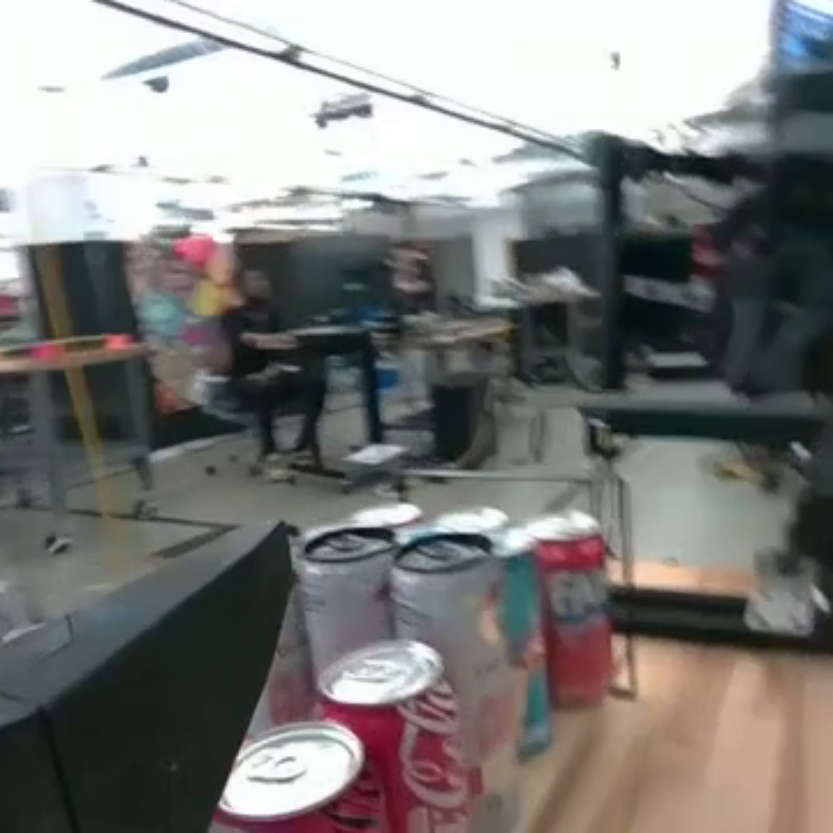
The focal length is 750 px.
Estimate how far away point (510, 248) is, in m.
5.654
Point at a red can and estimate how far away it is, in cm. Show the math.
Location: (570, 535)
Opposite edges: (563, 513), (588, 704)
Size in the image = √((588 - 563)² + (704 - 513)²) = 193 px
True size ≈ 13.0 cm
Distance from the camera = focal length · true size / size in the image = 750 · 13.0 / 193 = 50.5 cm
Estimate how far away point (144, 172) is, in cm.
517.6
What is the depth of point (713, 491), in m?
3.826
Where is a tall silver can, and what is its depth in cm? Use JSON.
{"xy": [447, 570], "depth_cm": 37.0}
